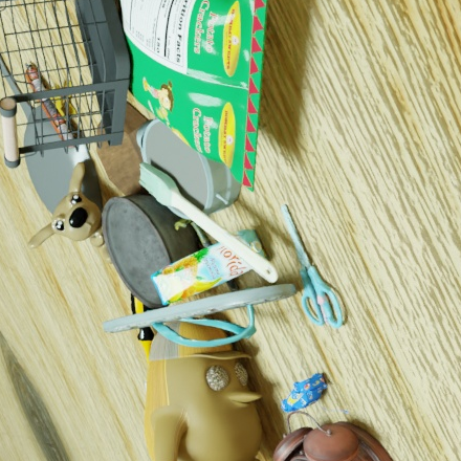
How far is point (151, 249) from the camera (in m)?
1.12
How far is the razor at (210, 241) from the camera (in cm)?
109.8
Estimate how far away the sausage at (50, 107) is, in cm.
129.8
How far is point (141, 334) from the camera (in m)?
1.30
